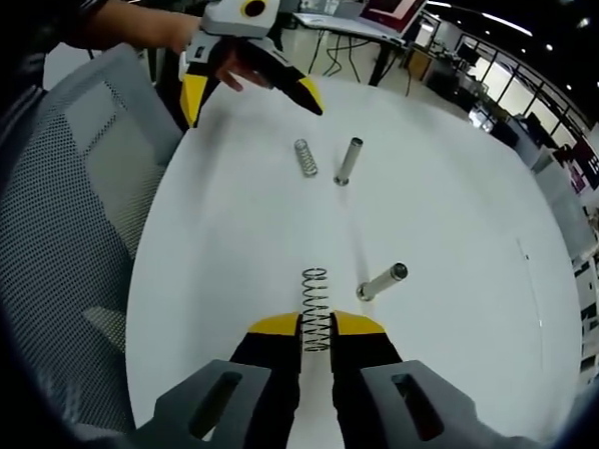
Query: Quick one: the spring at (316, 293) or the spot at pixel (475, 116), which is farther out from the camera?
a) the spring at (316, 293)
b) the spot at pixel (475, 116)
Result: b
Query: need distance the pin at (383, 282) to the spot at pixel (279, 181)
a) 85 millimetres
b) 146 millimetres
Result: b
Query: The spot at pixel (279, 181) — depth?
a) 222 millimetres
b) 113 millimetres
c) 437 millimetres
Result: a
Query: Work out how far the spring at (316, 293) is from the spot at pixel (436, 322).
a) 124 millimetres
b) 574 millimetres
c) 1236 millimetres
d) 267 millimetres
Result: a
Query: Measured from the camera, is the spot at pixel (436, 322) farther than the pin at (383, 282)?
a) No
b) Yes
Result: b
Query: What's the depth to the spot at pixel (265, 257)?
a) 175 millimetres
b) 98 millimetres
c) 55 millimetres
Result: a
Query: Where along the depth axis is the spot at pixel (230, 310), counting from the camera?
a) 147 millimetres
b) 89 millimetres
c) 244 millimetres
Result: a
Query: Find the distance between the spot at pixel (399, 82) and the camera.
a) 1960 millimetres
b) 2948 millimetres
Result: b
